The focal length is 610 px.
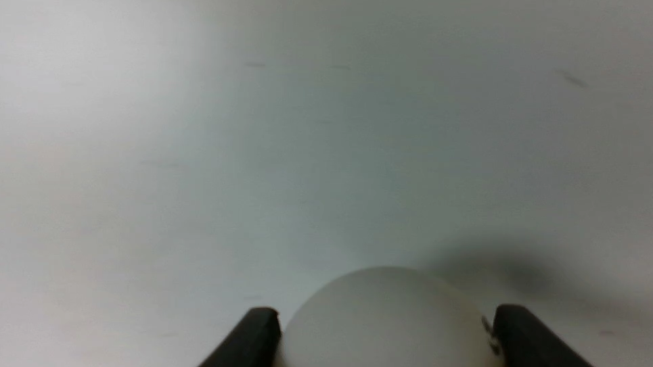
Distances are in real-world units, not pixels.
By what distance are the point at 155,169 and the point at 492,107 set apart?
7.3cm

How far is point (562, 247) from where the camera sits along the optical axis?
12.8 centimetres

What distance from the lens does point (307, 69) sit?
127 millimetres

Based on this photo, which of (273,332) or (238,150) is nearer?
(273,332)

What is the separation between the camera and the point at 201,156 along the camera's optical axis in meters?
0.134

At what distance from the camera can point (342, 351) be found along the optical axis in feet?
0.323

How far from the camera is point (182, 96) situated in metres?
0.131

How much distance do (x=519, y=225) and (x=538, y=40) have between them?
38 millimetres

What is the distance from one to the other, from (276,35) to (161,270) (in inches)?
2.31

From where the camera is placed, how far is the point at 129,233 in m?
0.140

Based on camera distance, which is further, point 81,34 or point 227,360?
point 81,34

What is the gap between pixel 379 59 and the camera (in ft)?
0.409

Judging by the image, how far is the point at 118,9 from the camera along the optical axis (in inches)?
5.08

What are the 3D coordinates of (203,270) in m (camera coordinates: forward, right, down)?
(0.140, -0.028, 0.020)

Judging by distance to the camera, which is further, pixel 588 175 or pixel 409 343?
pixel 588 175

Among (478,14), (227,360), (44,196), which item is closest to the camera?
(227,360)

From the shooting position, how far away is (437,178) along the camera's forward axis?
0.128 m

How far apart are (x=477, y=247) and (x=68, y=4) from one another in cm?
9.9

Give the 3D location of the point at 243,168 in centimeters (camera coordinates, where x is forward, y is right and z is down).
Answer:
(13.3, -1.8, -0.3)

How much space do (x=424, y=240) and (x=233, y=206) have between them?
1.66 inches

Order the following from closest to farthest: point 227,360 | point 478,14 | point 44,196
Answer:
1. point 227,360
2. point 478,14
3. point 44,196

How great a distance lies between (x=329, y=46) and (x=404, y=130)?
0.91 inches

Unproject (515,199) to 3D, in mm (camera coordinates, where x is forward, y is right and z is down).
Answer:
(127, 40, 3)
